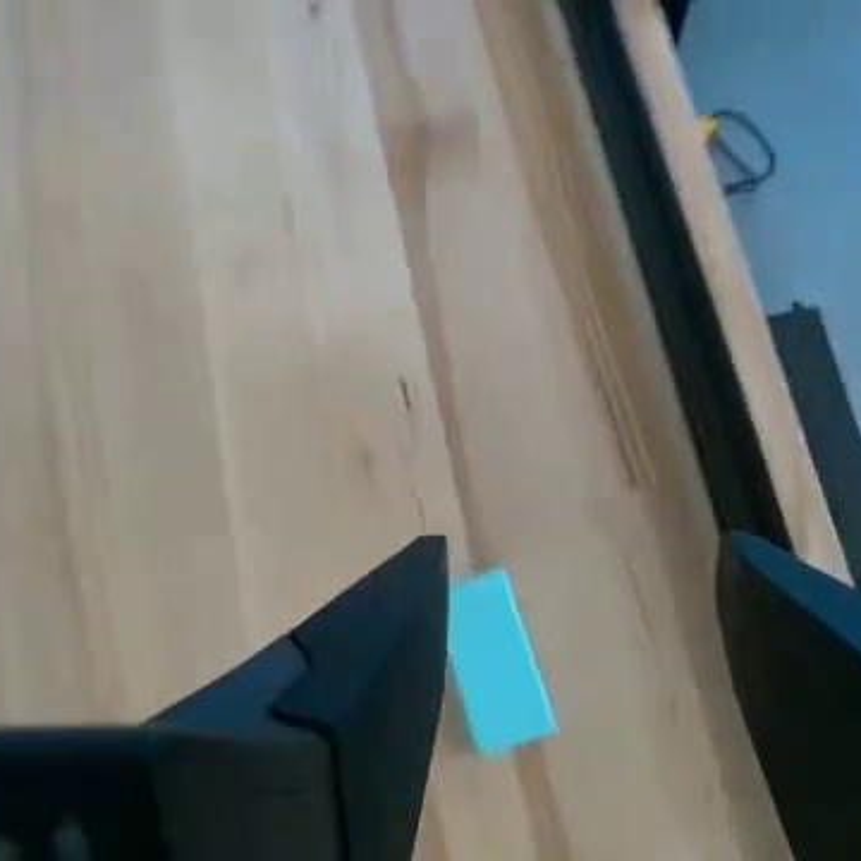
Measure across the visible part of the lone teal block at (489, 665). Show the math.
Physical size ≈ 6.3 cm
Edges: (461, 574), (515, 747)
Apparent size = √((515 - 461)² + (747 - 574)²) = 181 px
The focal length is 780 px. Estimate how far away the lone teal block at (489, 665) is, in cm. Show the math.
Depth = focal length · physical size / apparent size = 780 · 6.3 / 181 = 27.1 cm
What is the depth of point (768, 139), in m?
1.349
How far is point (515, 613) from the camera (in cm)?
28.1
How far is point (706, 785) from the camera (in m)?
0.281
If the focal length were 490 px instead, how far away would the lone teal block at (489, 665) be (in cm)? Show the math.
Depth = focal length · physical size / apparent size = 490 · 6.3 / 181 = 17.1 cm
